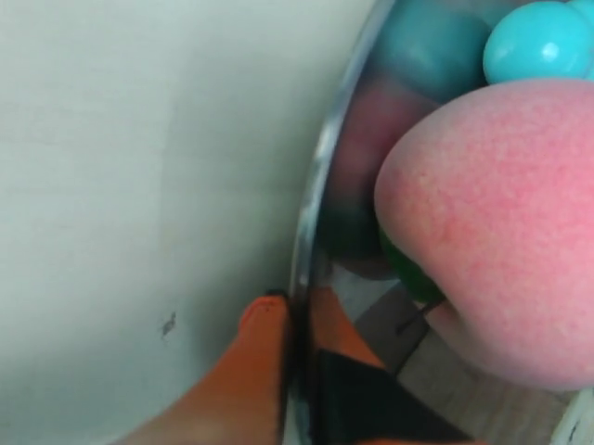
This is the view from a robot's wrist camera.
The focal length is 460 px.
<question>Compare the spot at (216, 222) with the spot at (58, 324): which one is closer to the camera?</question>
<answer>the spot at (58, 324)</answer>
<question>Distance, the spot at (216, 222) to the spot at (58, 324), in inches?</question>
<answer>roughly 2.0 inches</answer>
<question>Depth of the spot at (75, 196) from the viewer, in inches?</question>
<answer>roughly 4.6 inches</answer>
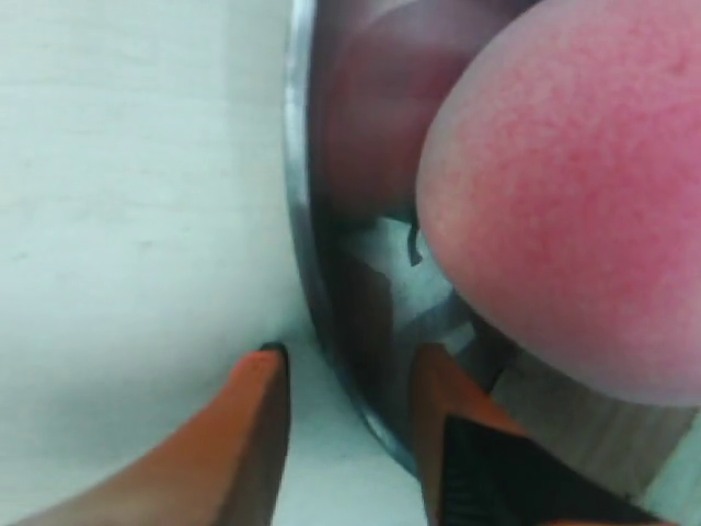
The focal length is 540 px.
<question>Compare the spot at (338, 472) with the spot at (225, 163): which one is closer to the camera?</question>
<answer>the spot at (225, 163)</answer>
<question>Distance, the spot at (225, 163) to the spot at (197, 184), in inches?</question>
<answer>roughly 0.3 inches</answer>
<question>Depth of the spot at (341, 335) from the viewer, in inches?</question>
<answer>roughly 4.9 inches</answer>
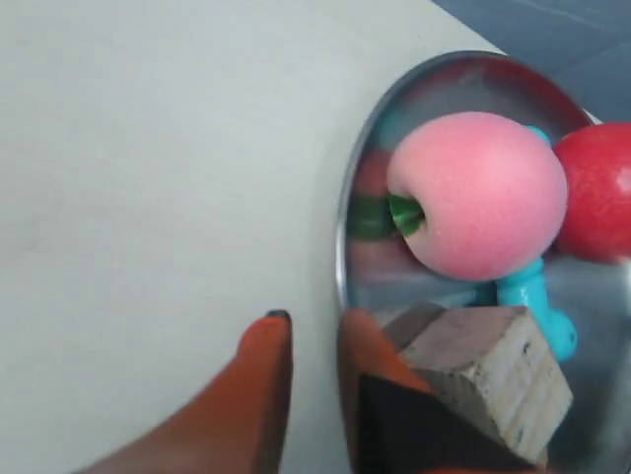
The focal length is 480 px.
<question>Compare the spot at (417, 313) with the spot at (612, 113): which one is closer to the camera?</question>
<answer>the spot at (417, 313)</answer>
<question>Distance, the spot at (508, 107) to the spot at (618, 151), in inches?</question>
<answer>roughly 2.7 inches</answer>
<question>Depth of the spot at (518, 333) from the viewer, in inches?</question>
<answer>roughly 8.4 inches</answer>
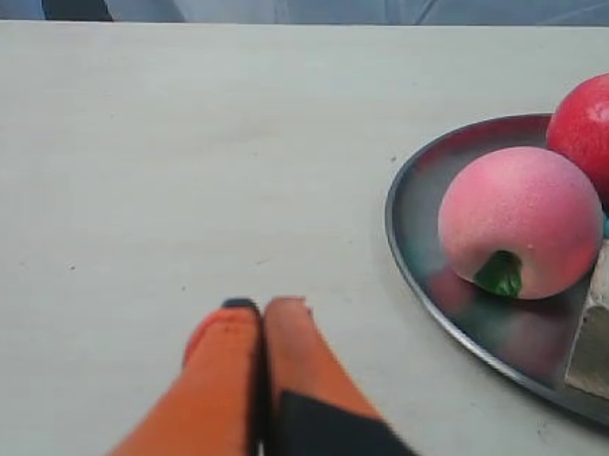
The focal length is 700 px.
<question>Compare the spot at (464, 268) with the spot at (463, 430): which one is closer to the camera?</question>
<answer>the spot at (463, 430)</answer>
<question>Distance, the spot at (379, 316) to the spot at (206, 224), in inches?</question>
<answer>roughly 4.8 inches</answer>
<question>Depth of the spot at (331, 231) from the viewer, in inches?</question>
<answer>roughly 16.7 inches</answer>
